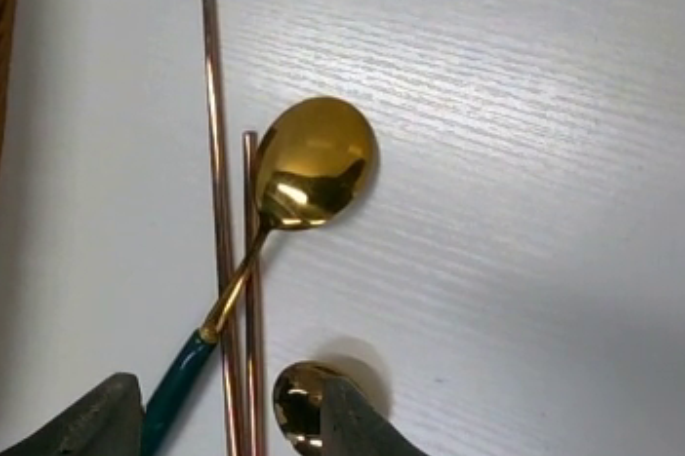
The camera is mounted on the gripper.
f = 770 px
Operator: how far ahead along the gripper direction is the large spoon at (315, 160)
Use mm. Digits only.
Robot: 118
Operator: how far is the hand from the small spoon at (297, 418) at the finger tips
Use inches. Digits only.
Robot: 4.9
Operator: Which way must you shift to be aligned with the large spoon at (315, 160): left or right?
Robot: right
